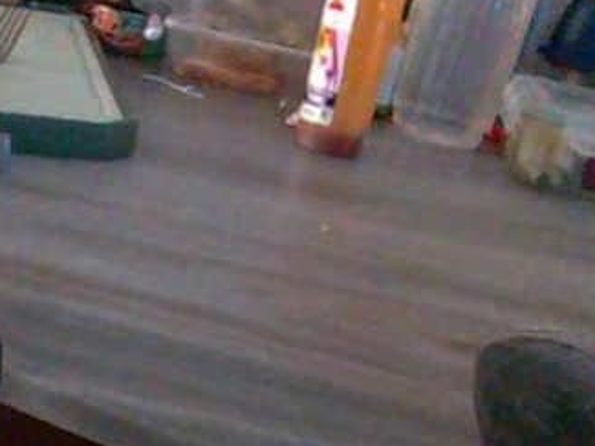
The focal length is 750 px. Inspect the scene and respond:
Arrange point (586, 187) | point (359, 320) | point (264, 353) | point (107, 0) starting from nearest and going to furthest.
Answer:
point (264, 353)
point (359, 320)
point (586, 187)
point (107, 0)

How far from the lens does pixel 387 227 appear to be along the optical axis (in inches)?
16.76

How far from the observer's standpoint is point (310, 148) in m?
0.534

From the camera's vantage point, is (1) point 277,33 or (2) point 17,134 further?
(1) point 277,33

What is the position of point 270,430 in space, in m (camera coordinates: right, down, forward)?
(-0.009, 0.066, 0.234)

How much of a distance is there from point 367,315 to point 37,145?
209 millimetres

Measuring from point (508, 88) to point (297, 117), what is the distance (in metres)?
0.179

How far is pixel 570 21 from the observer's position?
75.7 cm

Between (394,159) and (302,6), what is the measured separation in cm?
16.7

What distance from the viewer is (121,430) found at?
228 mm

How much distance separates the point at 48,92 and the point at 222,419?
0.289 m

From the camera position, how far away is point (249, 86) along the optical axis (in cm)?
65.5

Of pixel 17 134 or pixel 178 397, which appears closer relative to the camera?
pixel 178 397

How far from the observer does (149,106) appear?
542mm

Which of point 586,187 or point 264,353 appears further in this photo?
point 586,187

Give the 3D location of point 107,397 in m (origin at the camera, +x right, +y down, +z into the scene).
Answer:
(-0.061, 0.056, 0.231)

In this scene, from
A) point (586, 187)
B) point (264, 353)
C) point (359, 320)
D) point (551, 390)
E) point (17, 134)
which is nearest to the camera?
point (551, 390)

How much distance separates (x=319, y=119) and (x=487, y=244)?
0.506 ft

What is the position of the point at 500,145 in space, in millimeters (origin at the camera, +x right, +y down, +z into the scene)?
(163, -61, 642)

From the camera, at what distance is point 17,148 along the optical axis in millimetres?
400

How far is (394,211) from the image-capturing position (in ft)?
1.493

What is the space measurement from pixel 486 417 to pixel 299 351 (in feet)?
0.592

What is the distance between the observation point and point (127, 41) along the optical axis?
26.61 inches
